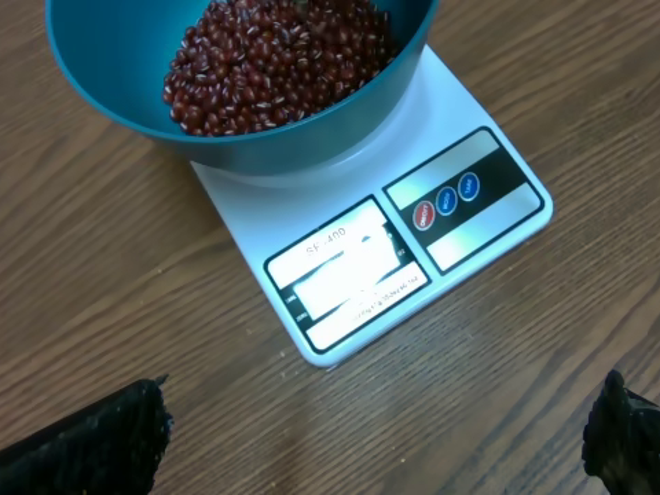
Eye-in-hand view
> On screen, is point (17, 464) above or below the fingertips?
Below.
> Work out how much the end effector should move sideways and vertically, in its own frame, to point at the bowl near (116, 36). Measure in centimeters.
left: 13, up: 7
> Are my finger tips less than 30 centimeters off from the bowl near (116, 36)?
Yes.
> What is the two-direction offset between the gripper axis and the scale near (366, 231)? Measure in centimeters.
left: 1, down: 2
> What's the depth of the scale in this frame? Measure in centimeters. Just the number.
23
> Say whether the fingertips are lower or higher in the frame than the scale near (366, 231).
Lower.
